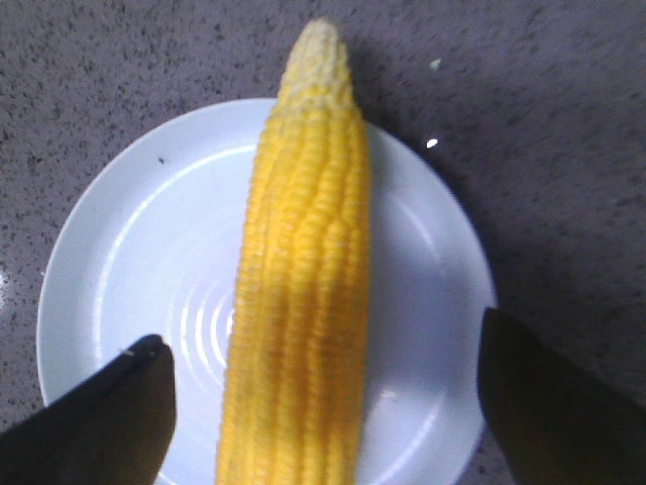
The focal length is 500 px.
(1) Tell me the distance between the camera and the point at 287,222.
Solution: Approximately 0.16 m.
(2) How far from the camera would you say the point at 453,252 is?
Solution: Approximately 0.18 m.
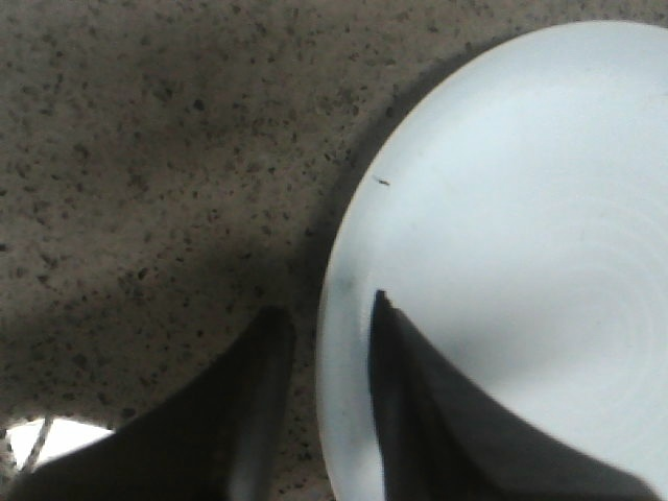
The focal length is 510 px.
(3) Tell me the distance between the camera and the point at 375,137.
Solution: Approximately 0.14 m.
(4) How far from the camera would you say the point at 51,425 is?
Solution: Approximately 0.12 m.
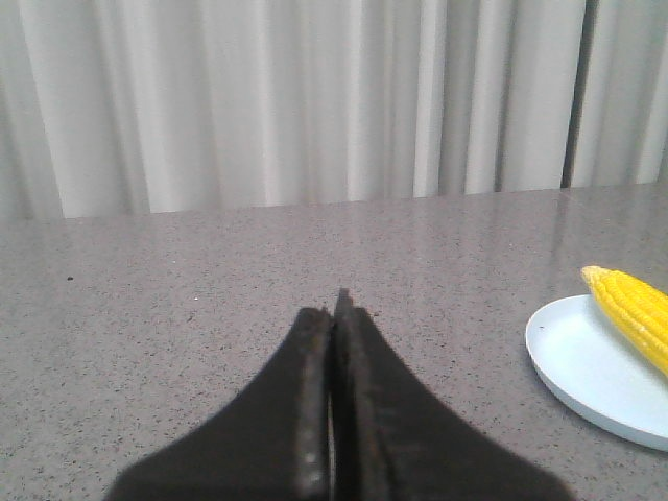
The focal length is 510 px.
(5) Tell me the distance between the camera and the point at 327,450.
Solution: Approximately 0.07 m.
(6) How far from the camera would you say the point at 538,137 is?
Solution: Approximately 0.82 m.
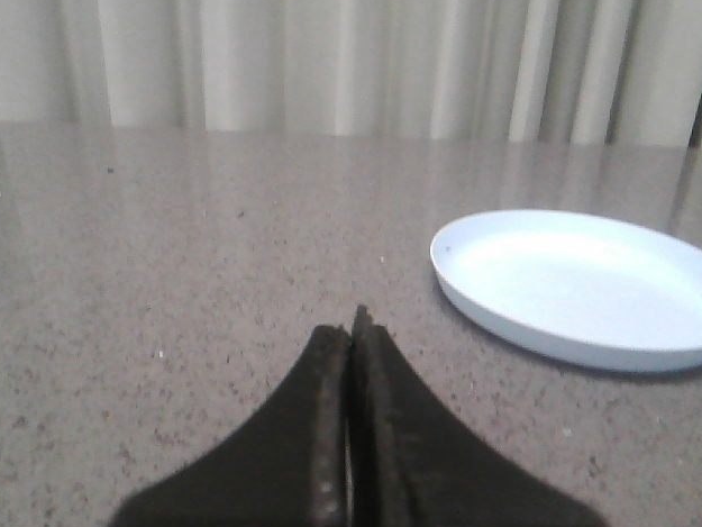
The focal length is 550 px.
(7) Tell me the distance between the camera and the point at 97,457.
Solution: Approximately 0.21 m.
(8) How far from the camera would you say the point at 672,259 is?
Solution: Approximately 0.38 m.
